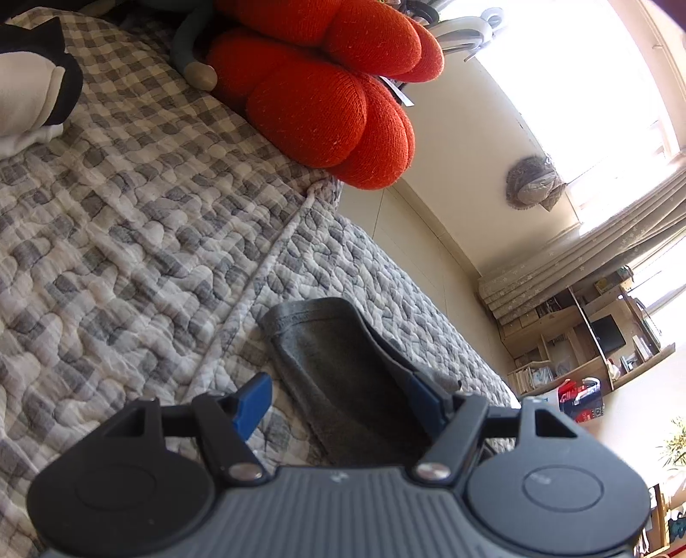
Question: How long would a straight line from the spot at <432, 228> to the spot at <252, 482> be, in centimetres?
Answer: roughly 234.8 cm

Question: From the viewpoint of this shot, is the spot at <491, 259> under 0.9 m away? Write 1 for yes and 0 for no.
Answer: 0

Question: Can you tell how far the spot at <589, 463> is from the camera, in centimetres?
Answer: Approximately 5.0 cm.

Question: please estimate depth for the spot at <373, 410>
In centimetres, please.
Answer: About 18.3 cm from the camera.

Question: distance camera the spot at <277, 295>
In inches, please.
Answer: Depth: 8.7 in.

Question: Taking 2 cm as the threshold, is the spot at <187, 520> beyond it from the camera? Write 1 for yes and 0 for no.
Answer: 1

